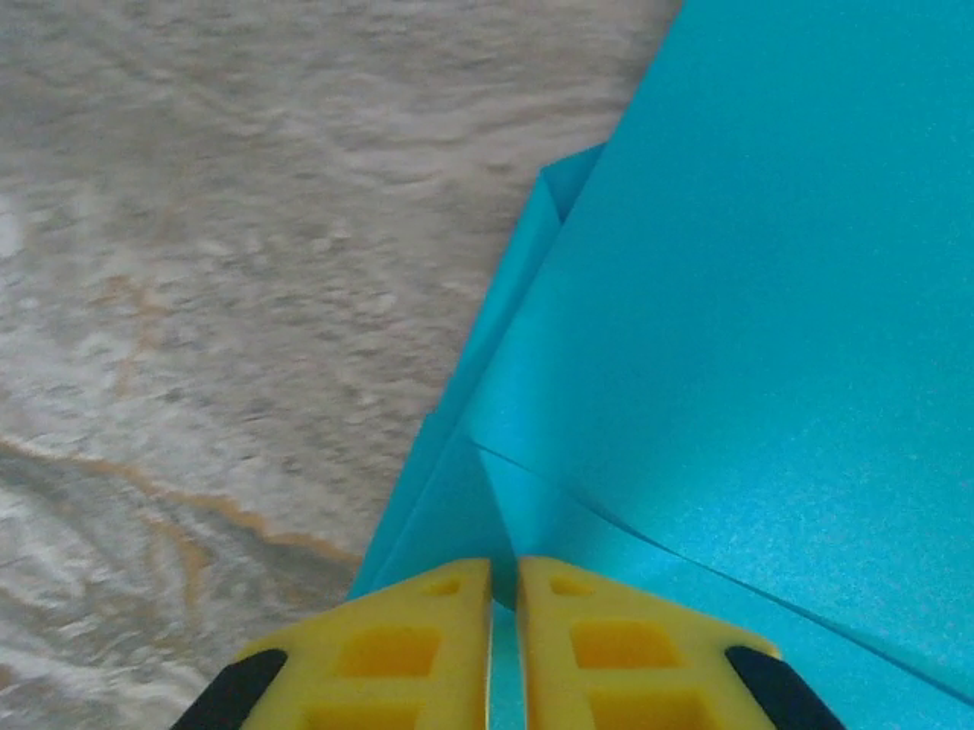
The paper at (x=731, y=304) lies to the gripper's right.
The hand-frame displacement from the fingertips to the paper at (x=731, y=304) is 3.0 cm right, 4.5 cm up and 0.7 cm forward.
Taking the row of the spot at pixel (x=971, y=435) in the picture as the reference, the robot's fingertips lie below it.
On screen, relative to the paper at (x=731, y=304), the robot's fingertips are lower.
